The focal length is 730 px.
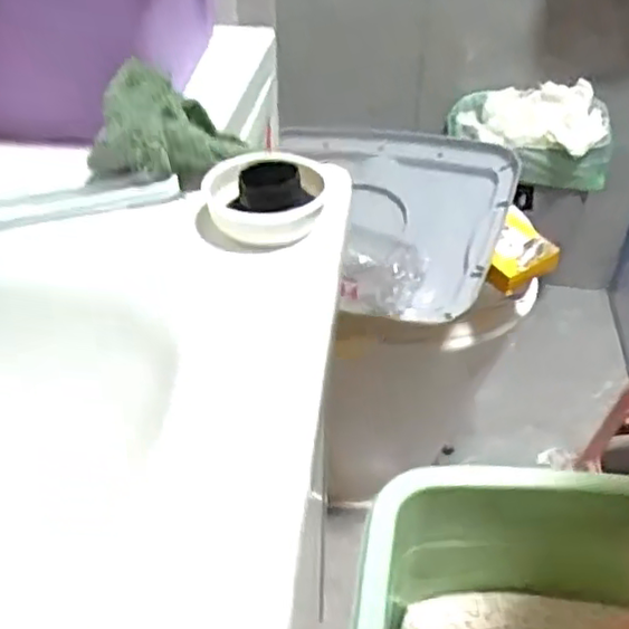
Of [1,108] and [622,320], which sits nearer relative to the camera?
[1,108]

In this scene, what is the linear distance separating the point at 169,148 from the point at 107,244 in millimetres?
67

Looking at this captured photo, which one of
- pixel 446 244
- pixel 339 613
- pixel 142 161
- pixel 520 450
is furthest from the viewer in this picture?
pixel 520 450

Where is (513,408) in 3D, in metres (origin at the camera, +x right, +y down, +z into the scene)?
(0.384, 0.181, 1.410)

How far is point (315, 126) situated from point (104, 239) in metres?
0.64

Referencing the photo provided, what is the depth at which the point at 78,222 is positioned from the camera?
415 mm

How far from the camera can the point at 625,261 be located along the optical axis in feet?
5.13

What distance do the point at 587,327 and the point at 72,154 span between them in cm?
131.2

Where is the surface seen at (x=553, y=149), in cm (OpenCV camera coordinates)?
(41.8, -28.9, 129.5)

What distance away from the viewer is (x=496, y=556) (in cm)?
51.3

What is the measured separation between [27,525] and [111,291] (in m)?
0.16

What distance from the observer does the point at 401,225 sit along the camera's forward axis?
90.6cm

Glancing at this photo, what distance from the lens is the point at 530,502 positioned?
1.547ft

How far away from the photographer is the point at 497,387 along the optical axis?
144.5cm

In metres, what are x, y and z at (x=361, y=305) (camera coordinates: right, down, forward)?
(0.051, -0.010, 0.793)

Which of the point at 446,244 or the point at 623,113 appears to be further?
the point at 623,113

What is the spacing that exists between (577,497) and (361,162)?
0.61m

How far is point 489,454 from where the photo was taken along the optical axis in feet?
4.44

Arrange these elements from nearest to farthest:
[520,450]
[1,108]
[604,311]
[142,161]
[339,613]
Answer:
[142,161], [1,108], [339,613], [520,450], [604,311]

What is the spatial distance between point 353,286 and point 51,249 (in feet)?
1.35

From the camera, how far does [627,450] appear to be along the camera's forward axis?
124.3cm

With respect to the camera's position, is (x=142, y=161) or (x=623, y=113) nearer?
(x=142, y=161)

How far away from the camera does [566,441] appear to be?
1.36m
